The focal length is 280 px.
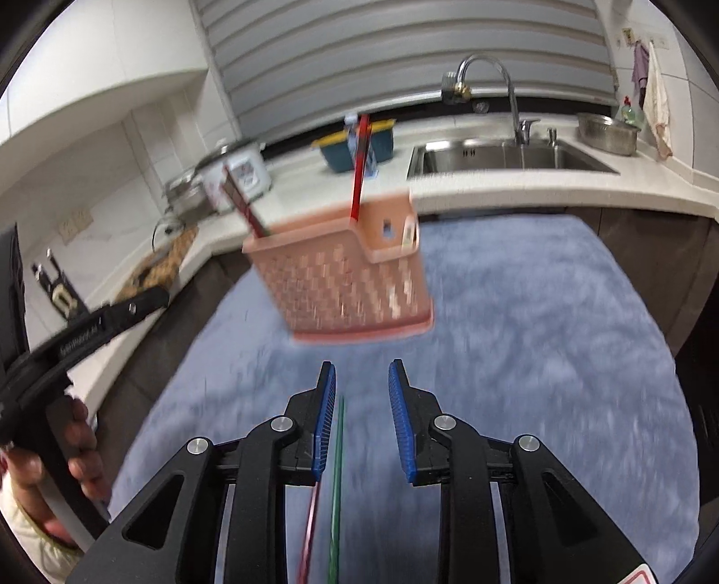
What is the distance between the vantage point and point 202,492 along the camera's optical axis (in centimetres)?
4.4

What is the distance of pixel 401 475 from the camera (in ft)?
0.62

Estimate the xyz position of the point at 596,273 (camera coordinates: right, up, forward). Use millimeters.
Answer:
(324, 30, 279)

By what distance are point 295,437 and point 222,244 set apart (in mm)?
748

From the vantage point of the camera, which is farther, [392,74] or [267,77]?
[267,77]

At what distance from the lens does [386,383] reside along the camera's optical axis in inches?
10.50

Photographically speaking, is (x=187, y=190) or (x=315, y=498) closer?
(x=315, y=498)

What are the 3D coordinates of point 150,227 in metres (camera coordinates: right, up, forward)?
(-0.973, 0.308, 1.010)

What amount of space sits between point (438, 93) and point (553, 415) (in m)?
1.07

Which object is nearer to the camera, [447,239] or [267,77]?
[447,239]

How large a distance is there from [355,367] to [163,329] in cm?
54.8

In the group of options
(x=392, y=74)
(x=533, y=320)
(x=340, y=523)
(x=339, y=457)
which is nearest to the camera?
(x=340, y=523)

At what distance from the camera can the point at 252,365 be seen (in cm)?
34.3

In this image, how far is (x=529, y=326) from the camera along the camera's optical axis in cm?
25.7

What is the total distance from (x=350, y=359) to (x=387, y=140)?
692mm

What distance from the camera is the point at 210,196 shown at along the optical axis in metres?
0.85

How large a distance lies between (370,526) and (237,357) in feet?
0.95

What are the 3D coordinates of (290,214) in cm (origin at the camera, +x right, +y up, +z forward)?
(-16.4, 18.5, 63.8)

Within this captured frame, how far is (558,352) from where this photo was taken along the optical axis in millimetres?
220

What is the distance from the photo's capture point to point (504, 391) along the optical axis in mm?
214

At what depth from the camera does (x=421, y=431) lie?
0.225 ft

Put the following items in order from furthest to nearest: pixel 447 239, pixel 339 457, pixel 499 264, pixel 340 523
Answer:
pixel 447 239, pixel 499 264, pixel 339 457, pixel 340 523

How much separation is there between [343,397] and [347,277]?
0.399ft
